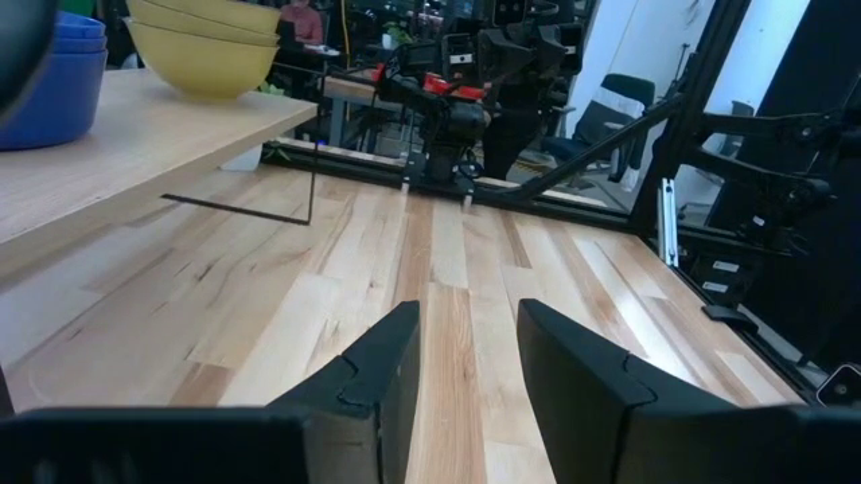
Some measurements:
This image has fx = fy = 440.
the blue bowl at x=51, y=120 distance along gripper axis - 13 centimetres.
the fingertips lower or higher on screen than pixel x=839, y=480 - Higher.
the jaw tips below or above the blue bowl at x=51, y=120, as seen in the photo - Below.
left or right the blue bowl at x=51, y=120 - Left.
